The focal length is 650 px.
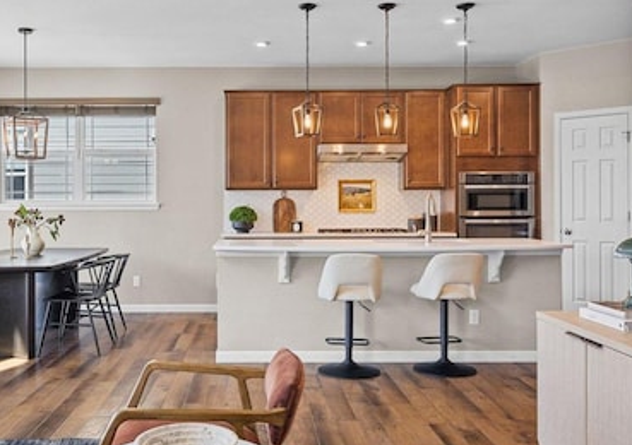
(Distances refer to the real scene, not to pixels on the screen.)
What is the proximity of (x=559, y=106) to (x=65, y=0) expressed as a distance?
16.1 ft

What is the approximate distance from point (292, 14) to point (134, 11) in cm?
128

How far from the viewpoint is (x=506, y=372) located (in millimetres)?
4945

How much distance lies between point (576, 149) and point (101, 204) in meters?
5.13

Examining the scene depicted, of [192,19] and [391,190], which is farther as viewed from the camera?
[391,190]

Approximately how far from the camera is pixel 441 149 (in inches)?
290

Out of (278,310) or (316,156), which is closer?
(278,310)

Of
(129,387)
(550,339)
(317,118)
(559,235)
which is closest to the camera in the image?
(550,339)

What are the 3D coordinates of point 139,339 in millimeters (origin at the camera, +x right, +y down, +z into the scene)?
(-1620, 1076, 5824)

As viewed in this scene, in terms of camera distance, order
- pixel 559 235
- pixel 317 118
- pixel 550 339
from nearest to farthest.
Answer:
pixel 550 339, pixel 317 118, pixel 559 235

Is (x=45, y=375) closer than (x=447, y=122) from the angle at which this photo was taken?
Yes

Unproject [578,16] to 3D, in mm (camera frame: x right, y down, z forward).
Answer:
(2174, -1731, 5778)

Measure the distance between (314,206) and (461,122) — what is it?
104 inches

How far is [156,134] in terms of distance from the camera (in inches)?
290

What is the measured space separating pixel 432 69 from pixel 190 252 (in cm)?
346

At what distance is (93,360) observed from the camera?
16.3 ft

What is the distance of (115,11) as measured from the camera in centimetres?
513

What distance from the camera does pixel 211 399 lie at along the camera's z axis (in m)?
3.99

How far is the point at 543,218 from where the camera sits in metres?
7.19

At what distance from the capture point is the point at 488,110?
23.3ft

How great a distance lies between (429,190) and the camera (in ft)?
25.0

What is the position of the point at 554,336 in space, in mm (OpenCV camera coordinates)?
(991, 481, 2872)

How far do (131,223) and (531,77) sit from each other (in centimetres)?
471
